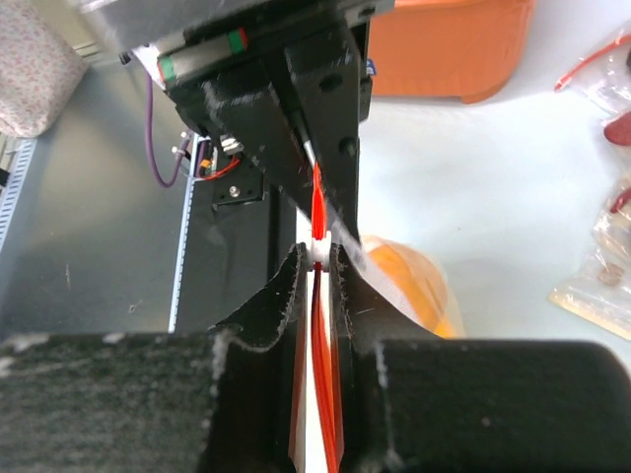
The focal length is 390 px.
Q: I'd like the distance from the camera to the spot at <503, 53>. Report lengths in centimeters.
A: Around 39.6 centimetres.
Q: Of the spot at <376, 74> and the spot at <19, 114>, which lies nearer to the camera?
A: The spot at <376, 74>.
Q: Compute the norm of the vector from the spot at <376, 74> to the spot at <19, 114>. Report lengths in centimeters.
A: Around 65.0 centimetres.
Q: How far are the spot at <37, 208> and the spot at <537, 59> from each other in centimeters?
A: Around 78.7 centimetres.
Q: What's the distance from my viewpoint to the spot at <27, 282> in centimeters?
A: Around 58.0 centimetres.
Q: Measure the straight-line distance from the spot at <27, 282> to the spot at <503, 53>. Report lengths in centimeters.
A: Around 71.1 centimetres.
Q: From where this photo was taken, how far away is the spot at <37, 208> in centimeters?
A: Around 64.5 centimetres.
